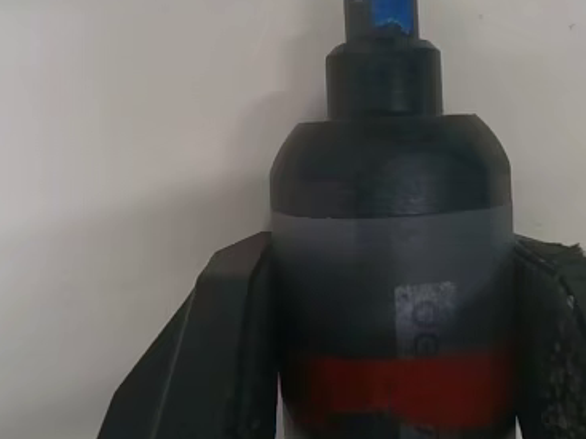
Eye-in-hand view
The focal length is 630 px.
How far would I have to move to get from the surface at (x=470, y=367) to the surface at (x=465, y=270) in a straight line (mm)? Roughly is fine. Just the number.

13

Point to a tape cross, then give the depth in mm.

not in this picture

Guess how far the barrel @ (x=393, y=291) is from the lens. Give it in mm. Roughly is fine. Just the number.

79

